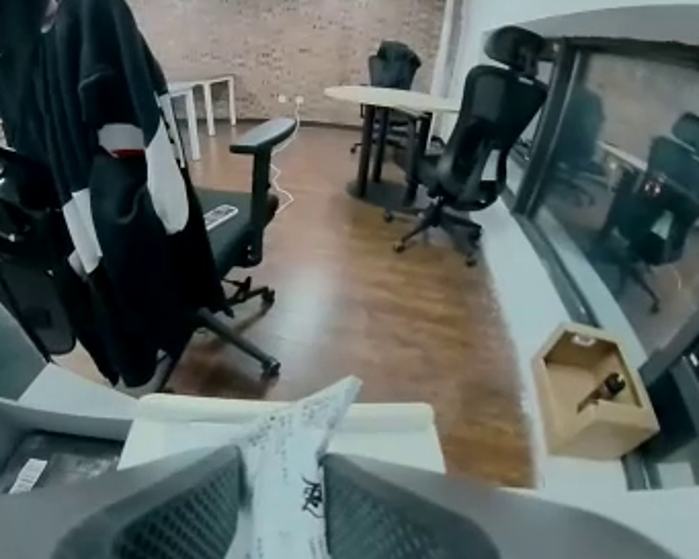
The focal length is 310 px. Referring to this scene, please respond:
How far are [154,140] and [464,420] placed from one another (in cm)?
111.8

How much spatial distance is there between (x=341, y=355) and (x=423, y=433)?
992 mm

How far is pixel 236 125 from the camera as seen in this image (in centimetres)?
360.0

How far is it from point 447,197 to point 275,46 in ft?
10.819

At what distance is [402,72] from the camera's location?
2.779m

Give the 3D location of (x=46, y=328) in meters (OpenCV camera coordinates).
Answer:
(-0.673, 0.104, 0.479)

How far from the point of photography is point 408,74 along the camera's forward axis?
2.815 m

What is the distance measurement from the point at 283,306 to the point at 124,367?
739 millimetres

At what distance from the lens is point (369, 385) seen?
101.7 centimetres

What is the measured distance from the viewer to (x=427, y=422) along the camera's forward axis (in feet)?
0.423

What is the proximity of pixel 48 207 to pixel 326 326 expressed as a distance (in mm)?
984

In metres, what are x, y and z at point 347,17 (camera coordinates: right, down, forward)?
(0.110, -3.014, 3.019)

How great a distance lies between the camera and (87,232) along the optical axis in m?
0.370

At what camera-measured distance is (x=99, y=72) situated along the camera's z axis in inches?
10.13

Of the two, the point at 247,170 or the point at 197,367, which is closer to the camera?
the point at 197,367

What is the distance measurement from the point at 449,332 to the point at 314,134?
2.951 metres

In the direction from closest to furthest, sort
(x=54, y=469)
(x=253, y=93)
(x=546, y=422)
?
(x=54, y=469)
(x=546, y=422)
(x=253, y=93)

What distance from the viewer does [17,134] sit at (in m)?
0.281

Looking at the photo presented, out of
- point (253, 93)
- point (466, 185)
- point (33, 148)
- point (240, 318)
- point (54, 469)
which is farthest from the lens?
point (253, 93)

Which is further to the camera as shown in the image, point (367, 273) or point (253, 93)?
point (253, 93)

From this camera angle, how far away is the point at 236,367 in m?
0.975

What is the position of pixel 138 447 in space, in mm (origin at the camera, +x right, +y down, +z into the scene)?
(-89, 74, 102)

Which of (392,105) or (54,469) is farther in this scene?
(392,105)
